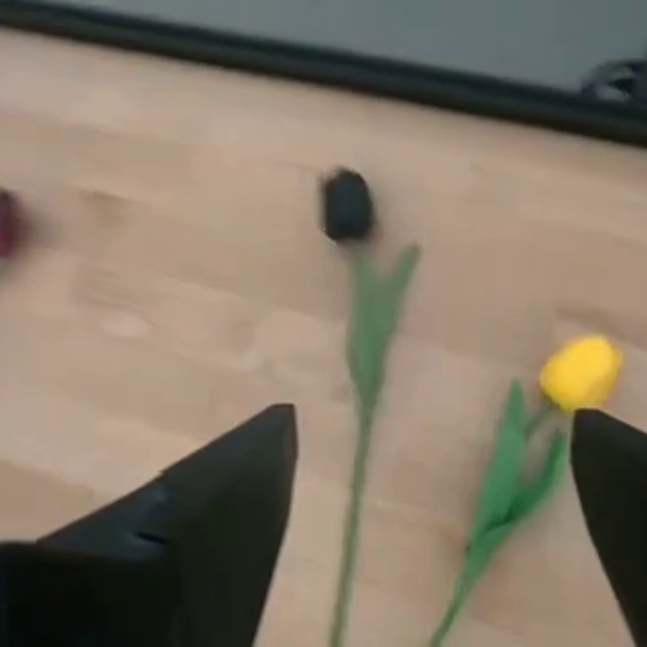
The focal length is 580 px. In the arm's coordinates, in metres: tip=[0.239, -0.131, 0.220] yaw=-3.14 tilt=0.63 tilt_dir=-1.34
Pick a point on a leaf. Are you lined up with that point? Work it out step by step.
Leaf: pixel (498, 484)
Where the gripper would land, going straight down: (467, 458)
Offset right in the image ≈ 0.017 m
Offset up in the image ≈ -0.014 m
Image right, in the arm's axes = (cos(yaw), sin(yaw)) = (cos(-3.14), sin(-3.14)) = (-1.000, -0.002)
Image up, in the arm's axes = (-sin(yaw), cos(yaw)) = (0.002, -1.000)
Move = offset right × image right + offset up × image up = 0.017 × (-1.000, -0.002) + (-0.014) × (0.002, -1.000) = (-0.017, 0.014) m
Target = tip + move = (0.239, -0.131) + (-0.017, 0.014) = (0.222, -0.117) m
Length of the move = √((-0.017)² + 0.014²) = 0.022 m
Lined up (within 0.02 m)? 0.022 ≥ 0.02, so no
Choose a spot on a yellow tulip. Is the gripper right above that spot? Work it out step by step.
Yellow tulip: pixel (579, 374)
Where the gripper would land, going straight down: (467, 458)
Offset right in the image ≈ 0.061 m
Offset up in the image ≈ 0.044 m
Image right, in the arm's axes = (cos(yaw), sin(yaw)) = (cos(-3.14), sin(-3.14)) = (-1.000, -0.002)
Image up, in the arm's axes = (-sin(yaw), cos(yaw)) = (0.002, -1.000)
Move = offset right × image right + offset up × image up = 0.061 × (-1.000, -0.002) + 0.044 × (0.002, -1.000) = (-0.061, -0.044) m
Target = tip + move = (0.239, -0.131) + (-0.061, -0.044) = (0.178, -0.175) m
Length of the move = √((-0.061)² + (-0.044)²) = 0.075 m
Lined up (within 0.02 m)? 0.075 ≥ 0.02, so no
